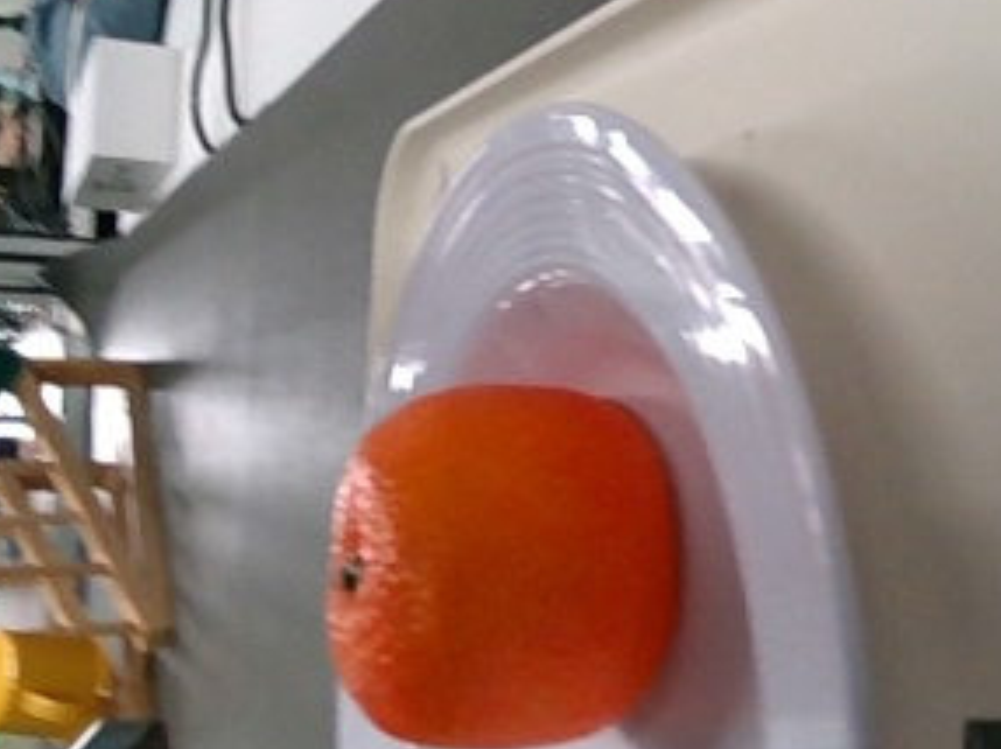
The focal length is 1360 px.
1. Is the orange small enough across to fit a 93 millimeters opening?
Yes.
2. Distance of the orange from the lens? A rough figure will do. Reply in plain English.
234 millimeters.
